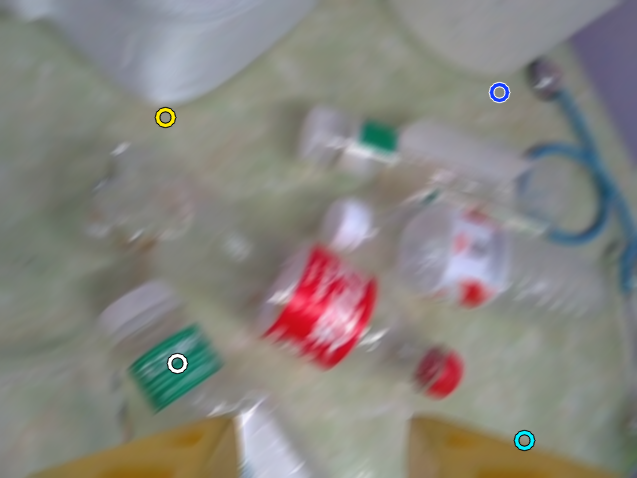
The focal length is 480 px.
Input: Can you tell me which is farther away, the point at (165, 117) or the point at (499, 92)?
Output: the point at (499, 92)
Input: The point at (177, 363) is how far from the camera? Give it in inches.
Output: approximately 9.2 in
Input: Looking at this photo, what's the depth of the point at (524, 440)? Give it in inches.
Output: approximately 14.4 in
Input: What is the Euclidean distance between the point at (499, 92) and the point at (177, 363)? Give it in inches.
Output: approximately 16.3 in
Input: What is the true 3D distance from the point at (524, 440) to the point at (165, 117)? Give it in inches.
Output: approximately 14.0 in
